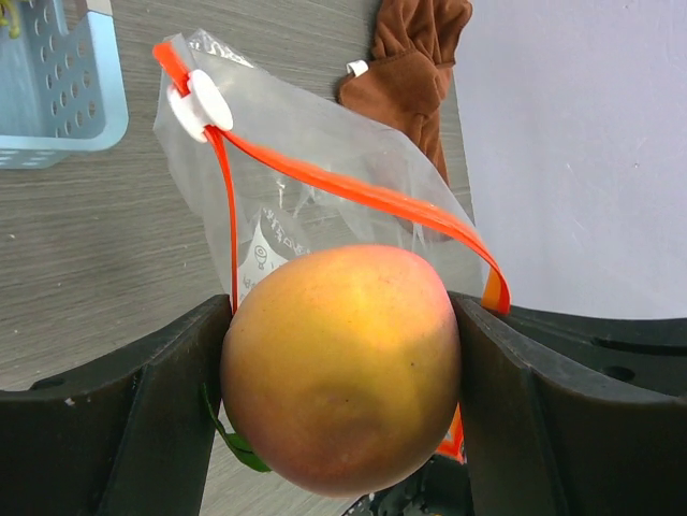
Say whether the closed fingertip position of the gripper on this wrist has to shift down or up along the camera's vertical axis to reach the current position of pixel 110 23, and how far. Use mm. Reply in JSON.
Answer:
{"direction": "up", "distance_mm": 130}

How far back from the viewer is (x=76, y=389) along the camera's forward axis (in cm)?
6.9

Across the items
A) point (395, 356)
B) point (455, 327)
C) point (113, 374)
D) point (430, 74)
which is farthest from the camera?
point (430, 74)

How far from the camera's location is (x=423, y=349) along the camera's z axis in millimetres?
106

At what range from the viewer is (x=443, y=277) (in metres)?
0.579

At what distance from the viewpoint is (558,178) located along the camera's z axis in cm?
62.2

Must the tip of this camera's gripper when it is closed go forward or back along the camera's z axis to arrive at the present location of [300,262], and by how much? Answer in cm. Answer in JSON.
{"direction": "back", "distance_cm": 2.7}

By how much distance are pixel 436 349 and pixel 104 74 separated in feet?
0.641

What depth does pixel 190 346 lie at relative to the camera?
0.107 meters

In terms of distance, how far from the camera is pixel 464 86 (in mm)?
682

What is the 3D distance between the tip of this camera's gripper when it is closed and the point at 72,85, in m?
0.185

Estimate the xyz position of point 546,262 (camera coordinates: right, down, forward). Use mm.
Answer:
(316, 5, 653)

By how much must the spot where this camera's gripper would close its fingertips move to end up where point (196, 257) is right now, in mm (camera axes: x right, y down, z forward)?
(-108, -19, 165)

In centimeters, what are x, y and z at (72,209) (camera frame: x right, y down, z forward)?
(-16.6, -3.1, 25.6)

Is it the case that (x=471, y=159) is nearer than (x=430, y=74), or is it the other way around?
(x=430, y=74)

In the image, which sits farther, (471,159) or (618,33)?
(471,159)

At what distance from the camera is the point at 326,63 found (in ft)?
1.423

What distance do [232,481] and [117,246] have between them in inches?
7.72

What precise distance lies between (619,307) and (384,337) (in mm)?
634

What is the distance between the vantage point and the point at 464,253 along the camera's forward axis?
62.8 centimetres

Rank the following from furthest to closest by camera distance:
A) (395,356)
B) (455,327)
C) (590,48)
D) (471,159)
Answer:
(471,159), (590,48), (455,327), (395,356)

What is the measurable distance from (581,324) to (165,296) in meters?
0.255

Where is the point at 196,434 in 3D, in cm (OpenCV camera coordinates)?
(-3.9, 4.7, 11.2)

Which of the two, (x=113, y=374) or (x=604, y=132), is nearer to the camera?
(x=113, y=374)

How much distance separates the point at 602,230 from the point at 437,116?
297 mm

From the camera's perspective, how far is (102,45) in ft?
0.641

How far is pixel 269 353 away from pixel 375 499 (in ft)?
1.350
